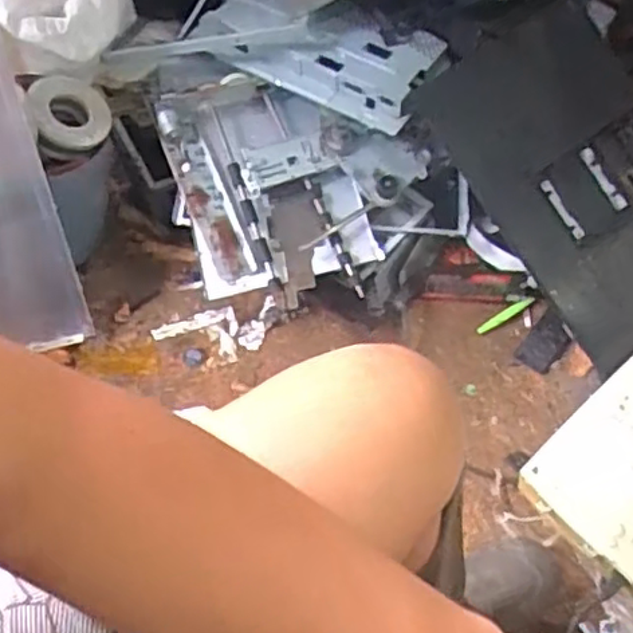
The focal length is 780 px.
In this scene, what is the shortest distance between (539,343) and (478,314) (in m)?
0.085

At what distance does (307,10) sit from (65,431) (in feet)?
2.498

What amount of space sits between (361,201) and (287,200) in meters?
0.091

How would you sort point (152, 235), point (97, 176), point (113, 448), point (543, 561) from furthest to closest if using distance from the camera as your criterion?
point (152, 235), point (97, 176), point (543, 561), point (113, 448)

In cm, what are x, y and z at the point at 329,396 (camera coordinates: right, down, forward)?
(0.6, 4.0, 38.9)

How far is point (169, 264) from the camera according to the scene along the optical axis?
1048 mm

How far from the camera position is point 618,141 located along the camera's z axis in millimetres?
944

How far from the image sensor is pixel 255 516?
310 mm

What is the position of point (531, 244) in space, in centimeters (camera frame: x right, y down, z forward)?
(27.1, -9.0, 96.2)

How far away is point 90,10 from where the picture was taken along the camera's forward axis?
955mm

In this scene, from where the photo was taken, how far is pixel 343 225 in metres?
0.926

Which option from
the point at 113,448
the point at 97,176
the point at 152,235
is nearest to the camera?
the point at 113,448

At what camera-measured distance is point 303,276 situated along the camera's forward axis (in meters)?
0.899

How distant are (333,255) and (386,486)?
0.574 meters

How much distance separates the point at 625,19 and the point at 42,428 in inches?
42.02

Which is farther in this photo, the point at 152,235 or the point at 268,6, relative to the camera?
the point at 152,235

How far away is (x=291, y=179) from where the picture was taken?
0.946 metres

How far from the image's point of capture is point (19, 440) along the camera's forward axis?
0.882ft

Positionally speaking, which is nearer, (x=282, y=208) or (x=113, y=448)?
(x=113, y=448)

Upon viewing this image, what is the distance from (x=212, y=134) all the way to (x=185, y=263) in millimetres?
175

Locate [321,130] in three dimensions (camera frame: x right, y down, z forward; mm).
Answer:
(6, -230, 953)

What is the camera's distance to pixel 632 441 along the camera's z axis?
0.817m

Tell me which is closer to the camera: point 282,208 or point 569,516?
point 569,516
